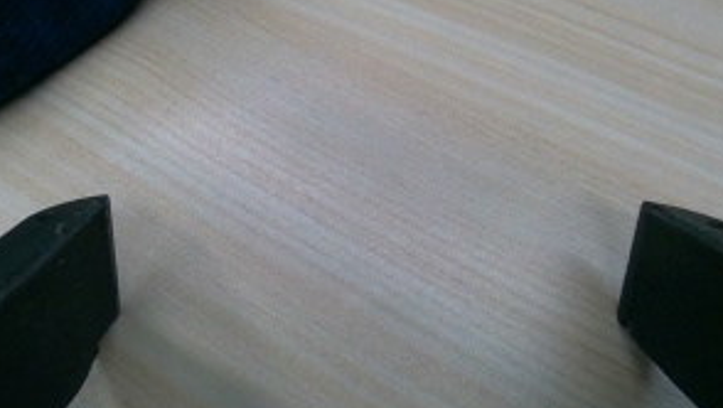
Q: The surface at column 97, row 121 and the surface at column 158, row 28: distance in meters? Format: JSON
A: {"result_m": 0.029}
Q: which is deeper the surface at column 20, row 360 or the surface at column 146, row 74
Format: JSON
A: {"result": "surface at column 146, row 74"}
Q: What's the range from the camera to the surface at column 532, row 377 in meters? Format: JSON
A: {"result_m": 0.098}
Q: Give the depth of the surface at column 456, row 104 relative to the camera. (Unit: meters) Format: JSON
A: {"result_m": 0.121}
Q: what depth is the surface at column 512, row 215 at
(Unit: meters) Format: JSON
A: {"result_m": 0.111}
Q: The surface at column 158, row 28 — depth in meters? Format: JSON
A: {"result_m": 0.124}
